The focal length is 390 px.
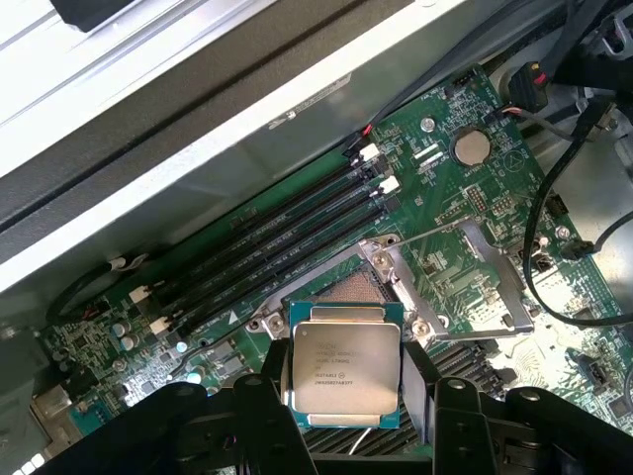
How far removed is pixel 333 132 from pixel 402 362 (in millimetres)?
115

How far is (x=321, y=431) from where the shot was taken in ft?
0.759

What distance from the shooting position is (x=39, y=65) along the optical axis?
24.4 cm

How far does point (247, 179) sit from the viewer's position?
0.177 metres

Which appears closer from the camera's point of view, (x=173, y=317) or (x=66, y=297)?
(x=66, y=297)

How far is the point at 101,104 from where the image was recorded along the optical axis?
24.7 cm

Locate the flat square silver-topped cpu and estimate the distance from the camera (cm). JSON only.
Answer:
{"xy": [345, 365], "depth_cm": 13.7}

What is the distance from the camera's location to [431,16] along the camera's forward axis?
0.075m

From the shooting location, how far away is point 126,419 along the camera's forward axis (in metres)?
0.086

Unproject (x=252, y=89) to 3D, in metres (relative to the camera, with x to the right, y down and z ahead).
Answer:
(-0.012, -0.029, 0.075)

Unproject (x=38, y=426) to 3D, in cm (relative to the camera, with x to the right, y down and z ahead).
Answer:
(-14.6, 9.7, 20.3)

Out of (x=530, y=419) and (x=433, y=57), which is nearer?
(x=530, y=419)

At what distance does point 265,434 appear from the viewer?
0.079 m

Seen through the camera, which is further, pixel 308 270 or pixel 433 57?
pixel 308 270

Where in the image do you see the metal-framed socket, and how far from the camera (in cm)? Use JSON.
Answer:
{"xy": [348, 291], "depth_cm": 22.3}

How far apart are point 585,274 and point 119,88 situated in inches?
12.18

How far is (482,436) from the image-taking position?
0.254 ft

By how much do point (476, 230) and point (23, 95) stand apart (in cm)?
28.2

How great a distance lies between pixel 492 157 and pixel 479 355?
0.115m
